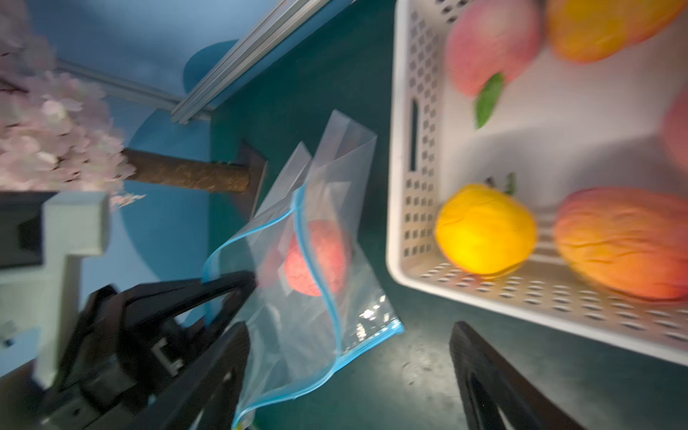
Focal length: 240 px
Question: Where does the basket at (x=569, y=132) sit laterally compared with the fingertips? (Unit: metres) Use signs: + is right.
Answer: +0.186

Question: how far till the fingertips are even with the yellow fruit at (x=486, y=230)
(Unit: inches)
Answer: 3.5

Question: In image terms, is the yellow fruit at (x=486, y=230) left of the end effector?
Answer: no

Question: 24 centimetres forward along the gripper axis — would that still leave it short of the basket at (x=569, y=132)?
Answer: no

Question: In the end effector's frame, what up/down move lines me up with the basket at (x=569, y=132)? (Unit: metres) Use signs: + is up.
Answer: +0.047

